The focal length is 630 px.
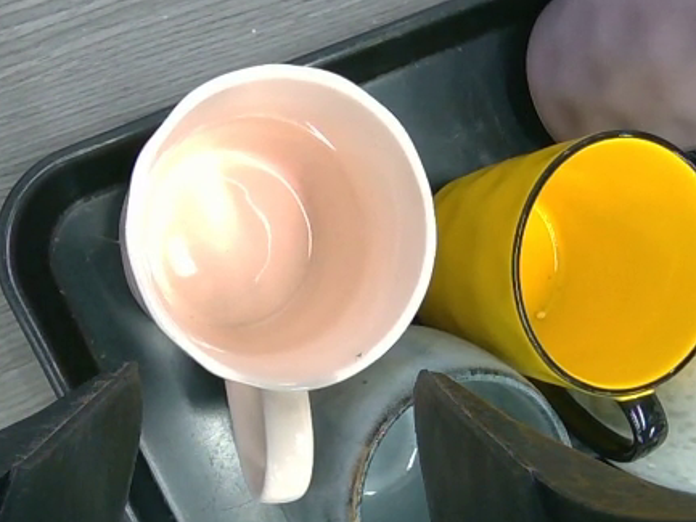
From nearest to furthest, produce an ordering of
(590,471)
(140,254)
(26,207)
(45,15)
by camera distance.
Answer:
(590,471)
(140,254)
(26,207)
(45,15)

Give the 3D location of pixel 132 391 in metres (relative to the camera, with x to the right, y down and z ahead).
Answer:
(-0.048, 0.029, 0.134)

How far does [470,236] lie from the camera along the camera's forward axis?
22.9 cm

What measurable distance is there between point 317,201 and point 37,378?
0.125 meters

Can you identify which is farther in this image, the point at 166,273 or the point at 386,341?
the point at 166,273

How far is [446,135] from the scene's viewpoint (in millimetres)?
289

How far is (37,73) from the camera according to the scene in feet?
0.741

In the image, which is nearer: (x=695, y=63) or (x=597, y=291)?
(x=695, y=63)

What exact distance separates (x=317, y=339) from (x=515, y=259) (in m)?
0.067

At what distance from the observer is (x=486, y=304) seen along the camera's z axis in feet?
0.715

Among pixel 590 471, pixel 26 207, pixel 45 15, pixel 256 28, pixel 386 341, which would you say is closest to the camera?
pixel 590 471

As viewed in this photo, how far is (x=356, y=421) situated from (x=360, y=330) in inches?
1.10

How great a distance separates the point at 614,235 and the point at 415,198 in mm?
115

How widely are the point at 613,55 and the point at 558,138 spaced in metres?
0.048

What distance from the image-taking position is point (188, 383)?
24.4cm

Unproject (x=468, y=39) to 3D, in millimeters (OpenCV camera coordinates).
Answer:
(52, -97, 292)

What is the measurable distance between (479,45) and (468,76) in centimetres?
1.5

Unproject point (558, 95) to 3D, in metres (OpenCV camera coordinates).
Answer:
(0.088, -0.069, 0.280)

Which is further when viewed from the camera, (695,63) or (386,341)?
(695,63)

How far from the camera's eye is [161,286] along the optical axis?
9.26 inches

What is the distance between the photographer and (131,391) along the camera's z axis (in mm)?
133

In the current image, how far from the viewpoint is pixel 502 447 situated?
95mm

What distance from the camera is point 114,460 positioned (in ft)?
0.389
